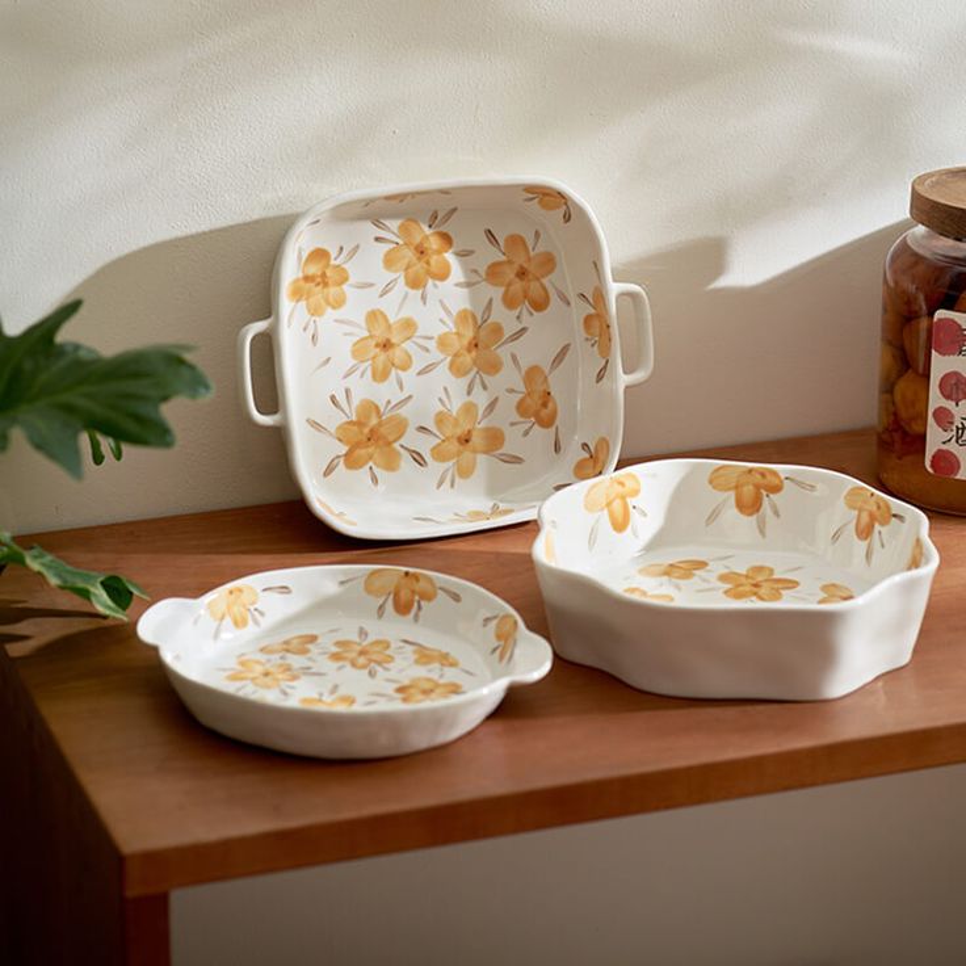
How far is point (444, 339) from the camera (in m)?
2.373
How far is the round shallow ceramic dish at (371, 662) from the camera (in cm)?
216.1
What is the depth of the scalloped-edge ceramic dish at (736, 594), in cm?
224.2
